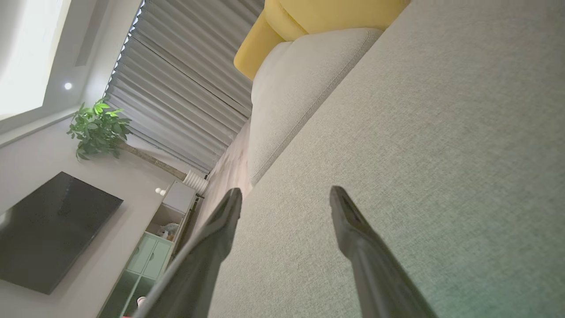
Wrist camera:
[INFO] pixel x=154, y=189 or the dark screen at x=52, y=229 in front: the dark screen at x=52, y=229
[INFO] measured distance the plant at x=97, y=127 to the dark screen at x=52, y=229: 1.43 m
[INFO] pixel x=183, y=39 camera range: 3.10 m
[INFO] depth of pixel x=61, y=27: 2.25 m
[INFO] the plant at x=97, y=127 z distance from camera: 2.77 m
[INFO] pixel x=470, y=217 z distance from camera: 0.13 m
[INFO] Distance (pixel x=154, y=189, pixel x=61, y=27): 2.12 m
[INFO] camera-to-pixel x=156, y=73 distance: 3.29 m
